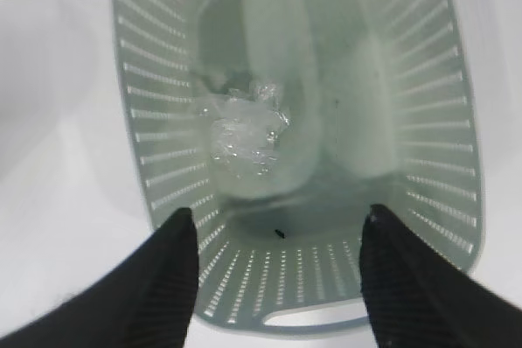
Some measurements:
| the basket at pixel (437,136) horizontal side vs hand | Right |
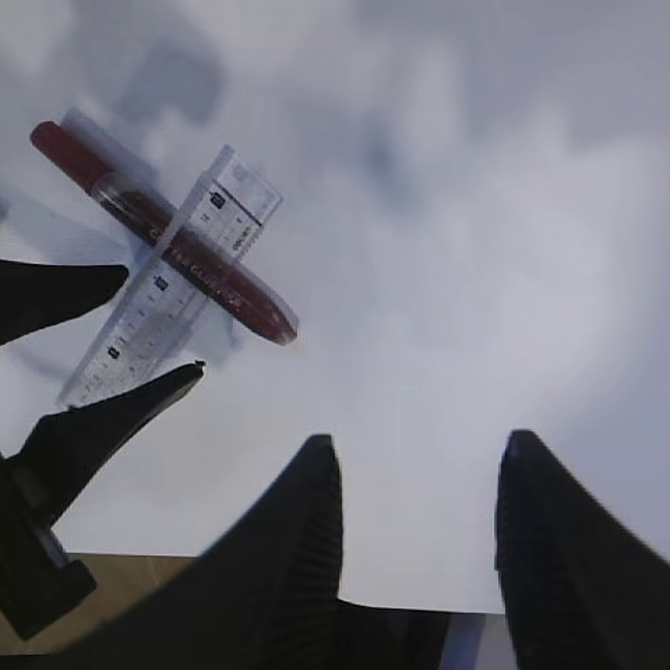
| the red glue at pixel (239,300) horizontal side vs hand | Left |
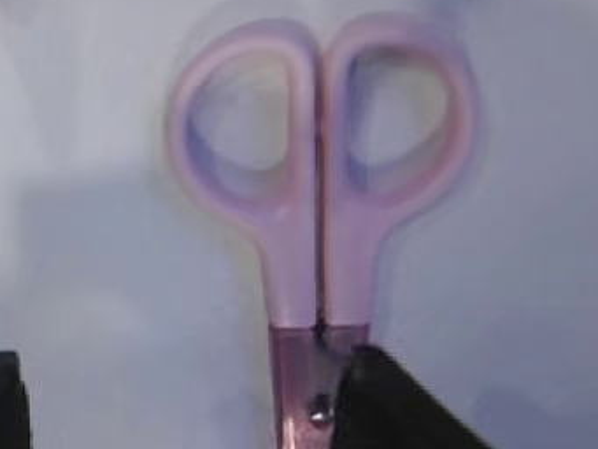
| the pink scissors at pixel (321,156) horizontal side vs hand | Right |
